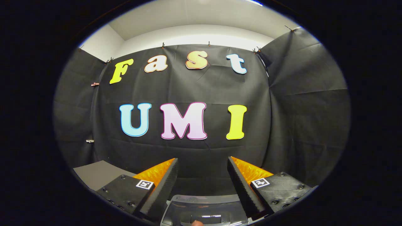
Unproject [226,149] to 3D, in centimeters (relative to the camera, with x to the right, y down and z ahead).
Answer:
(18.0, 28.9, 74.4)

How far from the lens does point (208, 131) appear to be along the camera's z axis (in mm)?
755

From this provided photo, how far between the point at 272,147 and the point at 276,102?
43.8 centimetres

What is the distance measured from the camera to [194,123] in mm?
756

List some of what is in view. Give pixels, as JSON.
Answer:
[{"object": "washing machine", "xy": [204, 208]}, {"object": "person", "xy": [196, 223]}]

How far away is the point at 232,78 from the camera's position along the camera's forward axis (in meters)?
0.810

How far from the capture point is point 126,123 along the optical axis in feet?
2.312

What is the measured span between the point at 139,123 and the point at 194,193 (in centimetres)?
84.6

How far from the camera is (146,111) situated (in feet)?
2.422

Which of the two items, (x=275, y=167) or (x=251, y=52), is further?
(x=251, y=52)

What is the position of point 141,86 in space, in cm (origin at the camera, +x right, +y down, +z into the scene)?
(-53.5, -30.7, 74.1)

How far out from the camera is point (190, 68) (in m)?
0.793

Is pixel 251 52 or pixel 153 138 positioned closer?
pixel 153 138

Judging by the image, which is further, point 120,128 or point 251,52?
point 251,52

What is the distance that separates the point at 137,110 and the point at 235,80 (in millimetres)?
882

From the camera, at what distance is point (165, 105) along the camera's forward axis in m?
0.754

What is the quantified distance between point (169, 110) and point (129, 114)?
372 mm

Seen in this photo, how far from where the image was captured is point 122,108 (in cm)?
70.6
